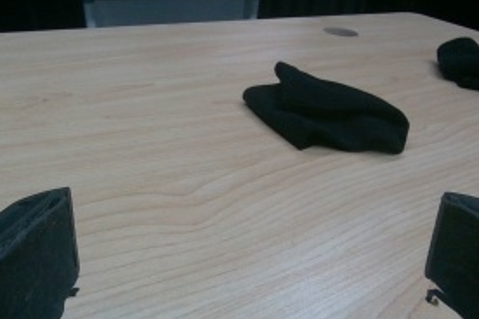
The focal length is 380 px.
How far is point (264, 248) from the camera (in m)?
0.187
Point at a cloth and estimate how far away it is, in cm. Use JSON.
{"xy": [318, 111], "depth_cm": 28.2}
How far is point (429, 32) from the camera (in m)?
0.581
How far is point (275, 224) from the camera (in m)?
0.202
